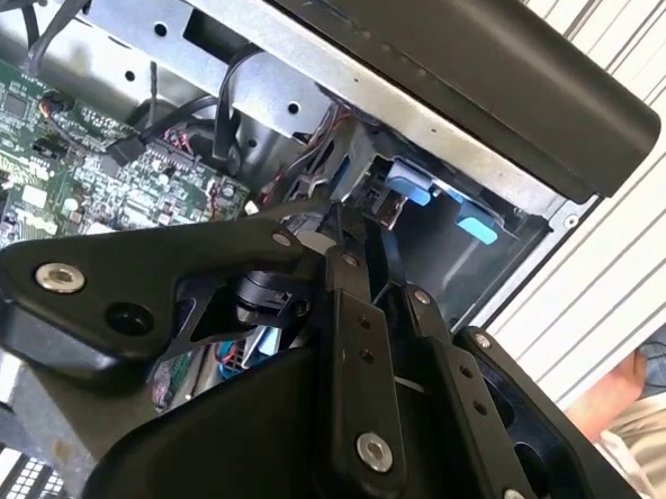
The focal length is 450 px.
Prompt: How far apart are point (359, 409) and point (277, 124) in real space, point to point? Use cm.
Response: approx 15.9cm

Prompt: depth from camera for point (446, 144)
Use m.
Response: About 0.139m.

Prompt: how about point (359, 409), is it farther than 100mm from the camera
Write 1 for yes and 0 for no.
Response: 0

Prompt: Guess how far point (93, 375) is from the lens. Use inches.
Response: It's 2.5in away.

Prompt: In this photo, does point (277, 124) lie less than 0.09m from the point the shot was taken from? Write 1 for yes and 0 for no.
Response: 0

